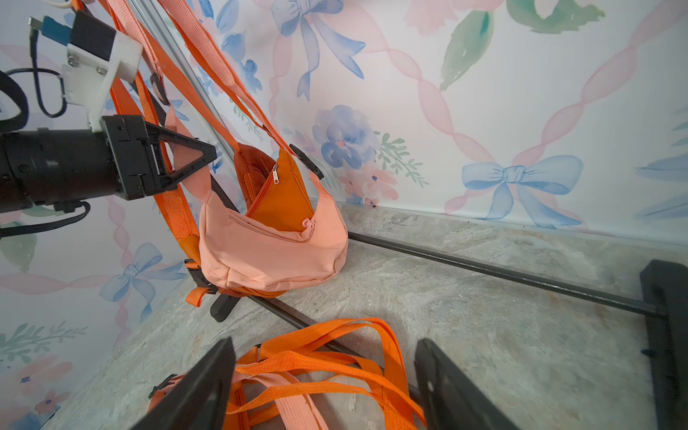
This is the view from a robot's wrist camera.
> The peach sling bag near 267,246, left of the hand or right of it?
left
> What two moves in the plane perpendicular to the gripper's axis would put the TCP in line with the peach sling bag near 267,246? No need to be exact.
left: 104 millimeters / down: 133 millimeters
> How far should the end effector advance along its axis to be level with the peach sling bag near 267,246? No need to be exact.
about 272 millimeters
